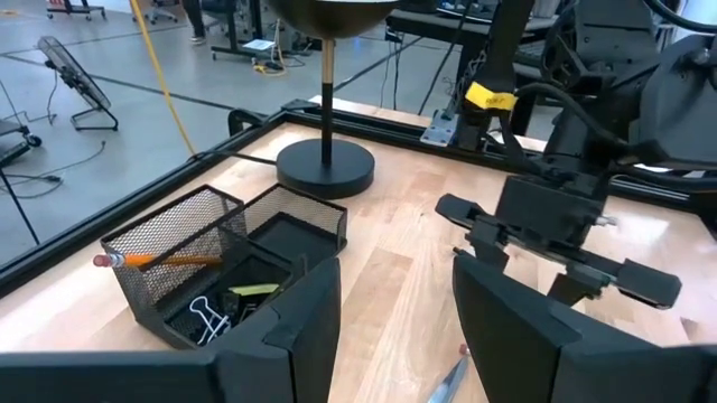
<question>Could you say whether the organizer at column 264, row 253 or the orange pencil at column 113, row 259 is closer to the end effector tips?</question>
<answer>orange pencil</answer>
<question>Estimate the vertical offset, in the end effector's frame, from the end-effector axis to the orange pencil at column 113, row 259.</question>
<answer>0.054 m down</answer>
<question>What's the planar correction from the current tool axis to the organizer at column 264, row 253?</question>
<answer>0.105 m left, then 0.110 m down</answer>
